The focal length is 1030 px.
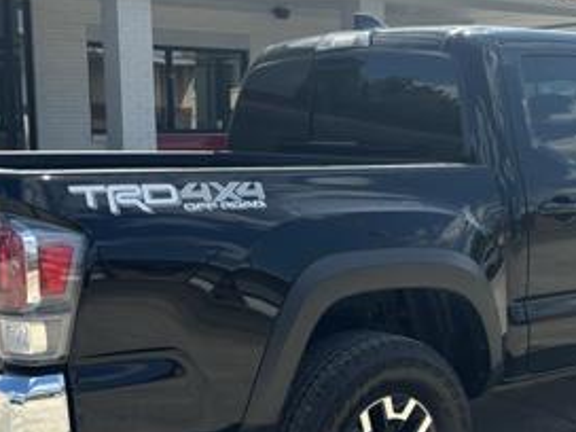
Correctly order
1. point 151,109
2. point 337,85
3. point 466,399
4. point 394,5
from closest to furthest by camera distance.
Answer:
1. point 466,399
2. point 337,85
3. point 151,109
4. point 394,5

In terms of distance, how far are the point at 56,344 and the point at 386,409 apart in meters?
1.22

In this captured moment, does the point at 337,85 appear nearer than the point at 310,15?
Yes

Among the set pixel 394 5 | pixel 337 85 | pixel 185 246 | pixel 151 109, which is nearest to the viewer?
pixel 185 246

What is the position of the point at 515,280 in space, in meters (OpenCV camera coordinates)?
(0.88, 0.25, 3.92)

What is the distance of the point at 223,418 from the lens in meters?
3.11

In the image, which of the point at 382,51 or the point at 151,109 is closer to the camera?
the point at 382,51

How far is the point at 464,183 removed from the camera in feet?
12.4

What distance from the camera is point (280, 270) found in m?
3.19

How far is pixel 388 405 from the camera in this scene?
11.4ft

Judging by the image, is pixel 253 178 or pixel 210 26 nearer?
pixel 253 178

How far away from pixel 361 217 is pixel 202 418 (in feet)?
2.81

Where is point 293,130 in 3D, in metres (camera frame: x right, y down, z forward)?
(0.03, -0.39, 4.82)

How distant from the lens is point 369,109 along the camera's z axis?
4400mm

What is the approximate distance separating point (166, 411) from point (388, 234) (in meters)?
0.98

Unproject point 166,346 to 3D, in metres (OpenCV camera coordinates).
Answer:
(-0.35, 0.38, 2.99)

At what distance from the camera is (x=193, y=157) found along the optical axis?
508 centimetres

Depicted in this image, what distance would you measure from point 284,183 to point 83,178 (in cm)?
67

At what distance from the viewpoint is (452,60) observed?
13.3 ft

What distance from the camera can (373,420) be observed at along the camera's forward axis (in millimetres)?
3465

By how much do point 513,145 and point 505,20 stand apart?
14.7 m

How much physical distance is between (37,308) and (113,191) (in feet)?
1.25

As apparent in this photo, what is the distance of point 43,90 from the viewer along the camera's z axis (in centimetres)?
1474
